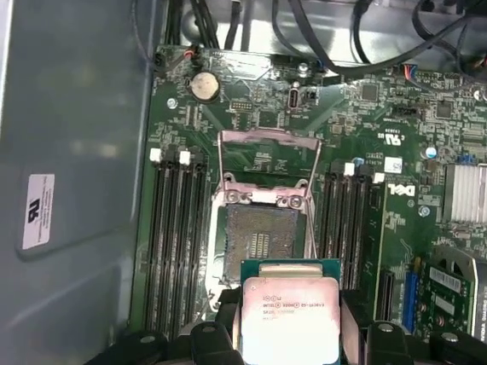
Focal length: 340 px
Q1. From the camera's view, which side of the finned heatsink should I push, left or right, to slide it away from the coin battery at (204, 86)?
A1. Left.

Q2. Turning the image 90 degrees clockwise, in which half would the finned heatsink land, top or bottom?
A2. Bottom.

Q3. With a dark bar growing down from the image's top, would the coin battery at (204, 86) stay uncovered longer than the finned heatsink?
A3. No.

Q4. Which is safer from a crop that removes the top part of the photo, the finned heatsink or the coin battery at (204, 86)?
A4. The finned heatsink.

